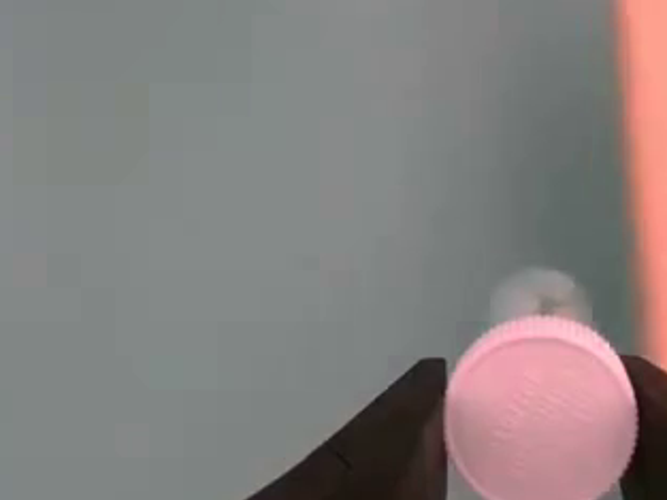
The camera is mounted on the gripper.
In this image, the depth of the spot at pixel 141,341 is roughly 317 mm.
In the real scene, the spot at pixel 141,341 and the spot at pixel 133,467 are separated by 54 mm, point to point.
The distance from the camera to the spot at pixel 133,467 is 313 mm.
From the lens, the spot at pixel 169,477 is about 312 mm away.
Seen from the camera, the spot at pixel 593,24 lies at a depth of 311 mm.
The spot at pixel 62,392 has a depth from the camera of 318 mm.
